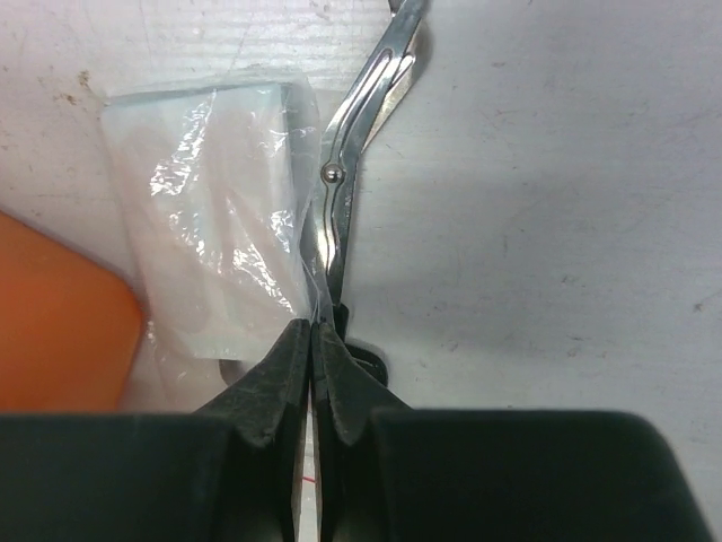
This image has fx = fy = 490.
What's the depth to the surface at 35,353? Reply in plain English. 129 mm.
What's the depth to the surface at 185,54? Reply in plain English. 144 mm.
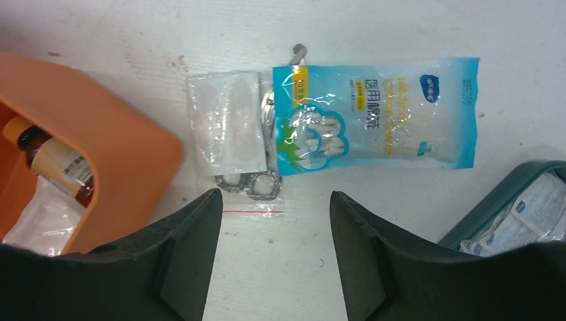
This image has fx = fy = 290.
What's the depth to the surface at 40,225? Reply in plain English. 281 mm.
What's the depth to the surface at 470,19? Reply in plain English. 237 mm.
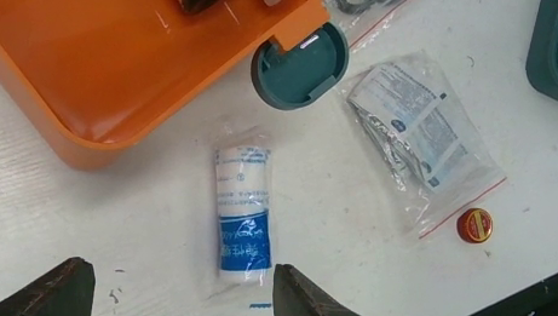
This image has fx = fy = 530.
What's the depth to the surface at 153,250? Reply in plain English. 314 mm.
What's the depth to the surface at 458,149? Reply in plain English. 403 mm.
